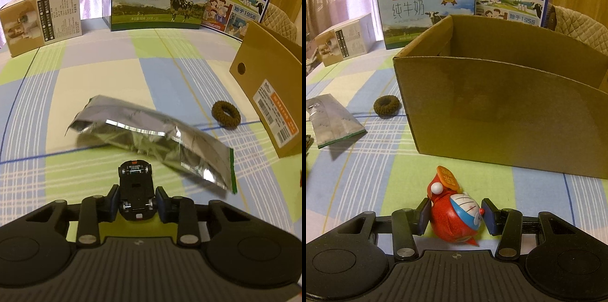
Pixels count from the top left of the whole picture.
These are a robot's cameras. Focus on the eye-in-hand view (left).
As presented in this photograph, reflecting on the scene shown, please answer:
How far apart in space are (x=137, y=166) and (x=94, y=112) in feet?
0.211

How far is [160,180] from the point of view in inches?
7.13

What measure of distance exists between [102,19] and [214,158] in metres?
0.494

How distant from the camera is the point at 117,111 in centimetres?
15.6

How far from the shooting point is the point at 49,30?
26.4 cm

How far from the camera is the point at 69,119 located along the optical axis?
0.203 meters

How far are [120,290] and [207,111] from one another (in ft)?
0.802

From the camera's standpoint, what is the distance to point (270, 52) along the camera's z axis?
0.637 feet

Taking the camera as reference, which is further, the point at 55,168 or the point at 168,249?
the point at 55,168

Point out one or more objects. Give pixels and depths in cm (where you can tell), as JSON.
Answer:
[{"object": "silver foil pouch", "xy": [155, 141], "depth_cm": 15.3}, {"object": "black toy car", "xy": [136, 189], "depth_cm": 14.2}, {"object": "brown hair ring", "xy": [226, 113]}, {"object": "checked tablecloth", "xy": [27, 130], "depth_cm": 18.6}]

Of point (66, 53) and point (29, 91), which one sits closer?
point (29, 91)

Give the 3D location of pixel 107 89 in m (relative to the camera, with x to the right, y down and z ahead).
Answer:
(-0.063, -0.091, 0.238)

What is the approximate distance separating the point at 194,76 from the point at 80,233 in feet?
0.967

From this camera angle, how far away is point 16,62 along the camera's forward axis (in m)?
0.254

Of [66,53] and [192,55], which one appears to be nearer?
[66,53]

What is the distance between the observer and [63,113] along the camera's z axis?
0.206 m

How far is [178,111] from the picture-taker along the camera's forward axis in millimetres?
234

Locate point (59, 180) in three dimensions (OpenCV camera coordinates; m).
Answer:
(-0.097, 0.032, 0.164)
